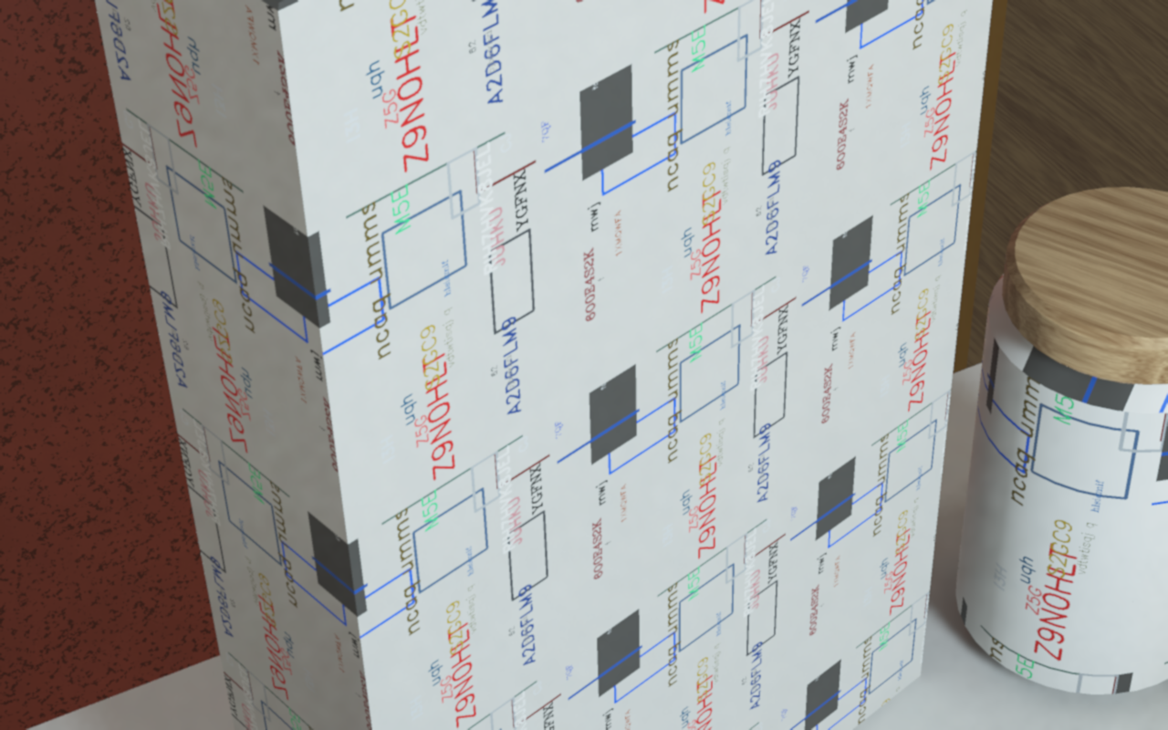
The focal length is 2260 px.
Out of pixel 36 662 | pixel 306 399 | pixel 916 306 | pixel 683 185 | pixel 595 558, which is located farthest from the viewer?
pixel 36 662

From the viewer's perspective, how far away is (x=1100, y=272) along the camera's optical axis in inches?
22.29

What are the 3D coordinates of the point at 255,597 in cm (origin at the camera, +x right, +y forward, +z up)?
(-6.9, 47.7, -4.9)

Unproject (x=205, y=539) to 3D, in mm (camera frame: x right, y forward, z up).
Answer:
(-81, 483, -37)

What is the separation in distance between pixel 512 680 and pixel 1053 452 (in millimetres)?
166

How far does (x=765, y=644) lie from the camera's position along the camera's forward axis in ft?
1.85

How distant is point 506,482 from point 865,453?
5.11 inches

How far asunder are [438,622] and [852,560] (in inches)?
5.92

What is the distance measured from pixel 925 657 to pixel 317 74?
338 mm

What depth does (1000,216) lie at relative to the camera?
2325mm

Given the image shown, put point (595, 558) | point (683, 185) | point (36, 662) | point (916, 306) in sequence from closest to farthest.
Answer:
point (683, 185) < point (595, 558) < point (916, 306) < point (36, 662)

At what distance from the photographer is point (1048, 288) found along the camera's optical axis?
56.2 cm

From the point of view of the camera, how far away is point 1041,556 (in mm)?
597

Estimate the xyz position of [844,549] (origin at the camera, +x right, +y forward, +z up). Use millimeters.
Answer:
(66, 568, -46)

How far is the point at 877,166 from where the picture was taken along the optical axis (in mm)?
494

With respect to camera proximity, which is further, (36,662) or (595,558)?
(36,662)

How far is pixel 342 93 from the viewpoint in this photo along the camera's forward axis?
37.0 cm

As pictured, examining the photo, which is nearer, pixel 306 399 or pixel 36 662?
pixel 306 399

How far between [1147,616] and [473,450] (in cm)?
24.3

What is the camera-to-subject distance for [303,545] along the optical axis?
444 mm

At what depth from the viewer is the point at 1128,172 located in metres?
2.38

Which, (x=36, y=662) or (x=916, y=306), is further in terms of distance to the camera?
(x=36, y=662)

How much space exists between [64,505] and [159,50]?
0.53 m
